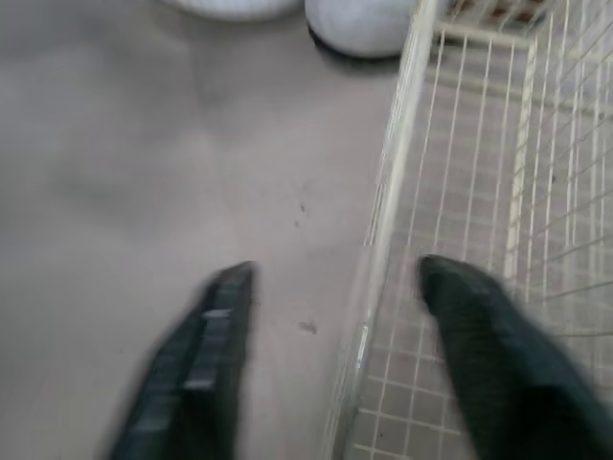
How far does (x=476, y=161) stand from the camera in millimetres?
204

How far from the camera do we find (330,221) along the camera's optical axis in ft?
0.654

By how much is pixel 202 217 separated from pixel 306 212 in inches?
2.19

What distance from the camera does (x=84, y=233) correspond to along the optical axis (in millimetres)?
198

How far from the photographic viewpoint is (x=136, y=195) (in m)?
0.204

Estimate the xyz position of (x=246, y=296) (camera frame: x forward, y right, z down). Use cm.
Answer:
(9.0, -1.5, 1.6)

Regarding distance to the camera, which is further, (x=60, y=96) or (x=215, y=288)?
(x=60, y=96)

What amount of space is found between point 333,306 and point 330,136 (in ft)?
0.311

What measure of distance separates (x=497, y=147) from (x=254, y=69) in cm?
14.8

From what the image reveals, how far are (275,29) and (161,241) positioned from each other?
14.8 centimetres

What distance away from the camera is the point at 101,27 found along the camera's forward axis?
0.770 feet

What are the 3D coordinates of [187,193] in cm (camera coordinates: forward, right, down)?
(20.4, -6.6, -2.1)

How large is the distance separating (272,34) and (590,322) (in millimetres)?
235

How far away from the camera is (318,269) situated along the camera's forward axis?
7.58 inches

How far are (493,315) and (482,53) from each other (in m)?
0.211

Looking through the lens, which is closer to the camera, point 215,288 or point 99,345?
point 215,288

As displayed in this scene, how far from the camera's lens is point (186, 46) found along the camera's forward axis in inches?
9.05

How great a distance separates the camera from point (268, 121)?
21.6 centimetres

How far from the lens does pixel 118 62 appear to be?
8.95 inches

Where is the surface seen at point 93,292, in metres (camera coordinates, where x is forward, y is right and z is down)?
(0.189, -0.109, 0.031)

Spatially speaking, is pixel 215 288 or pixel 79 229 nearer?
pixel 215 288
